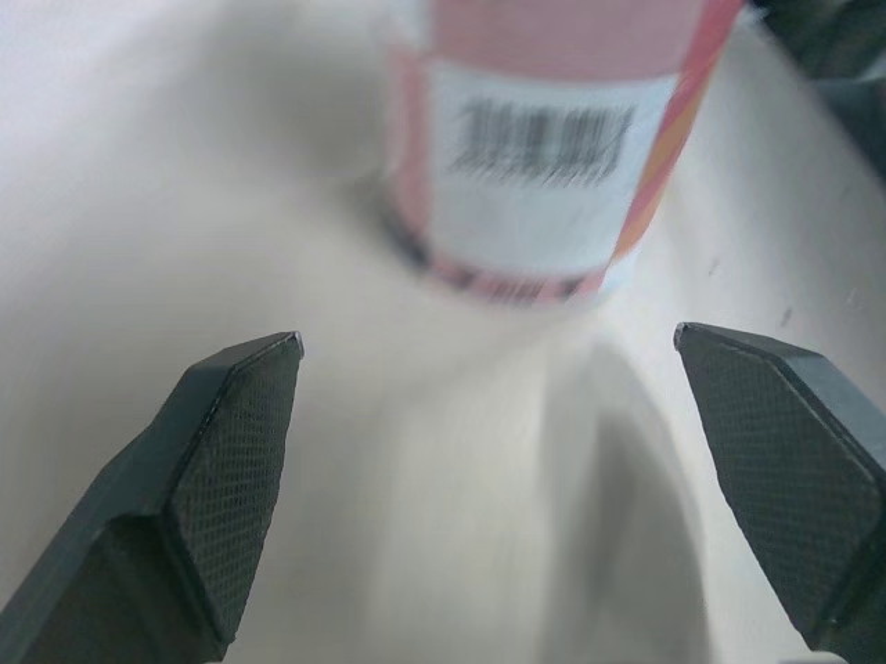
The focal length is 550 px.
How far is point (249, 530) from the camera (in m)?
0.074
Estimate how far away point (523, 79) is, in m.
0.079
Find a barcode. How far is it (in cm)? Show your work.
Location: (561, 145)
Opposite edges: (460, 138), (622, 147)
Size in the image = sqrt((622 - 460)^2 + (147 - 138)^2) = 162 px
True size: about 2.6 cm
Depth = focal length * true size / size in the image = 550 * 2.6 / 162 = 8.8 cm
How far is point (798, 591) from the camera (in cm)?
6.8
